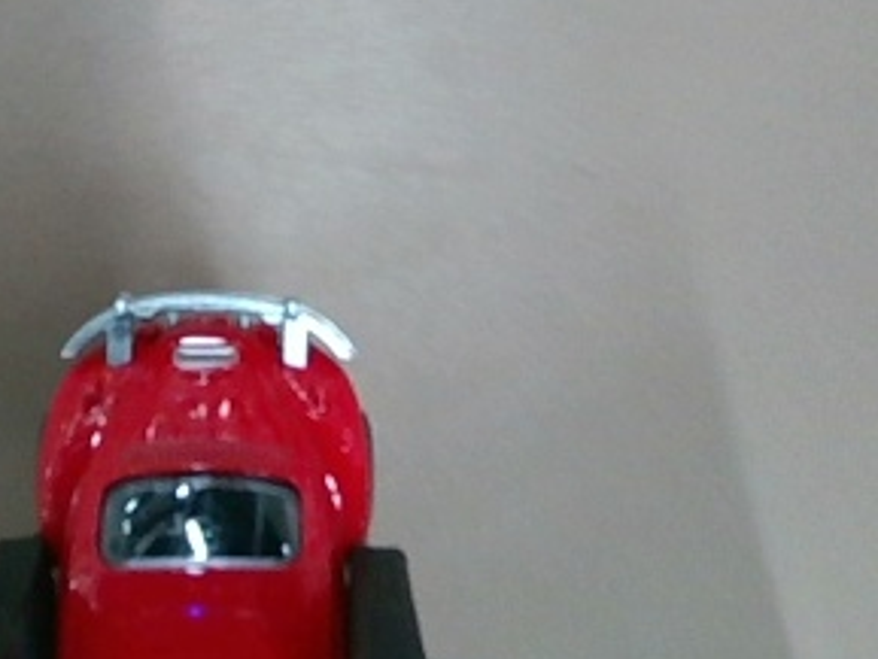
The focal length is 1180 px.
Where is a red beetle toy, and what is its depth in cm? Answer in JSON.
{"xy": [205, 627], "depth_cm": 14.0}
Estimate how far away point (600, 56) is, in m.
0.24
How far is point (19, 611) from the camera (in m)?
0.14
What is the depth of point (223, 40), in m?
0.23
